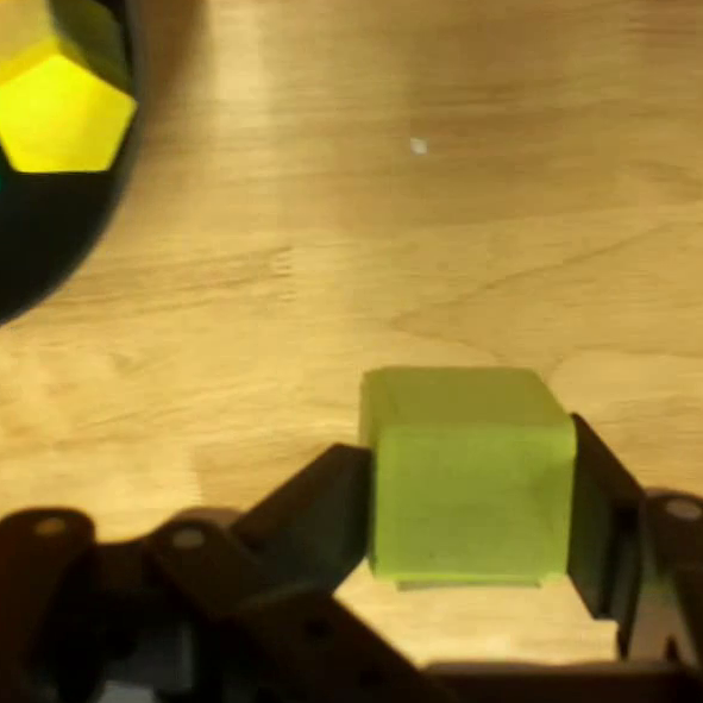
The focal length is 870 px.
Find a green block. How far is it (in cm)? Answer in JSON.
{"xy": [468, 431], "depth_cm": 13.9}
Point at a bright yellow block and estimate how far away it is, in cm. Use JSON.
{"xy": [50, 50], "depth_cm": 22.1}
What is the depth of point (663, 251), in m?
0.30
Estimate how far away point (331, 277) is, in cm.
31.5
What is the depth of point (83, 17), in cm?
24.0
